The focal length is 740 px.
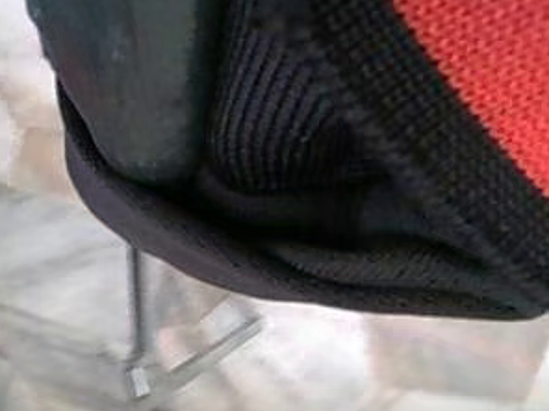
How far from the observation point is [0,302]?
1272 millimetres

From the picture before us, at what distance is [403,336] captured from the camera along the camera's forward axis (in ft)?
3.832

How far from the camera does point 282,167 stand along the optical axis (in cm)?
7.3

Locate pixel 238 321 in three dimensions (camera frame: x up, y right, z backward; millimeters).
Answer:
(-189, -59, -1201)

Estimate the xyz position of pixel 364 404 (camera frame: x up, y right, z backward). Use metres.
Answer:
(-0.342, 0.152, -1.276)

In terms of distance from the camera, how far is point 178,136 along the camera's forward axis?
0.073 m

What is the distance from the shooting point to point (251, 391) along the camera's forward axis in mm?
1299

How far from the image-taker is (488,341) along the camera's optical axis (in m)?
1.148

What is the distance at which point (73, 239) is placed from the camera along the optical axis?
3.791 feet

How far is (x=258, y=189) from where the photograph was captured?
0.075 metres

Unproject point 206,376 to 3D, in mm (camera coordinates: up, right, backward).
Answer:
(-305, -120, -1299)

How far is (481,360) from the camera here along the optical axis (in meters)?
1.172
